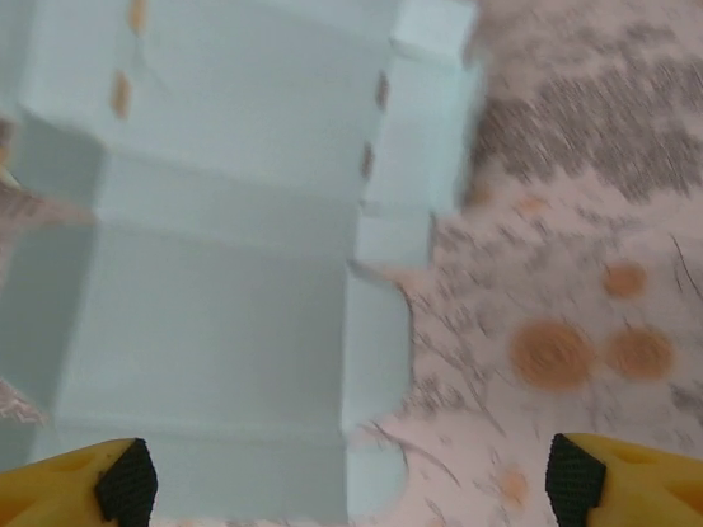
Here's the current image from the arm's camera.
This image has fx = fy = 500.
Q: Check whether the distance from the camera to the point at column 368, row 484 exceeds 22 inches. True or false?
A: false
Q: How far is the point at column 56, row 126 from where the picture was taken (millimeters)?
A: Roughly 248 millimeters from the viewpoint.
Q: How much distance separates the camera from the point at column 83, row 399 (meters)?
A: Its depth is about 0.241 meters.
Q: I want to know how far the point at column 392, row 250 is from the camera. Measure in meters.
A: Roughly 0.307 meters.
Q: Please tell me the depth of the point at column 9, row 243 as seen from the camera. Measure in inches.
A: Somewhere near 17.0 inches.
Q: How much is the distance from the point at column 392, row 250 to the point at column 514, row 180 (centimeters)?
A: Looks like 8.6 centimeters.
